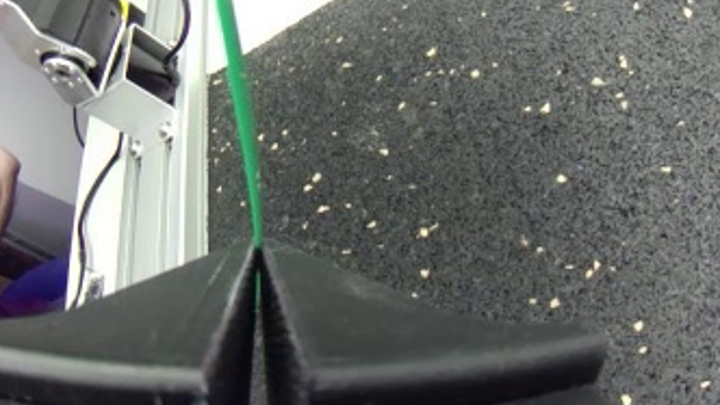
measured distance pixel (116, 154) to pixel (90, 215) (millimeters) = 73
greater camera distance (pixel (289, 66), pixel (90, 215)) = pixel (90, 215)
dist pixel (426, 241) to pixel (289, 66) (millimeters) = 182
pixel (456, 302)–pixel (42, 118) distance (millimeters) = 1508
pixel (426, 241) depth (from camera) (millimeters) = 259
